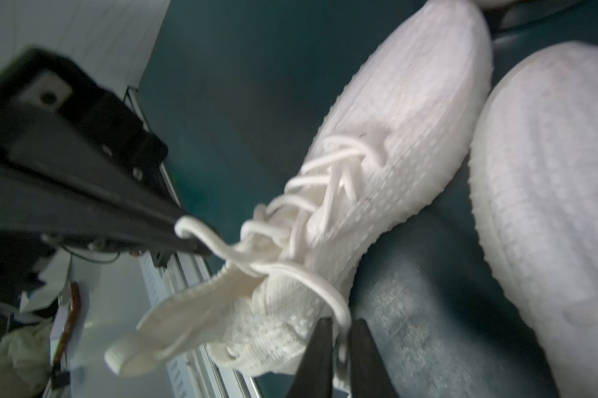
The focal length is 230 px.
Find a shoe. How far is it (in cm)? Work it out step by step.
Position in the image: (390, 146)
Edge pixels: (175, 355), (490, 76)
Span in pixels = √((490 - 175)² + (355 - 76)²) = 421 px
Real span ≈ 20.3 cm
Distance = focal length × real span / span in pixels = 230 × 20.3 / 421 = 11.1 cm
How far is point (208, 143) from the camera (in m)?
0.31
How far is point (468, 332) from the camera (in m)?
0.13
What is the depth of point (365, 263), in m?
0.17
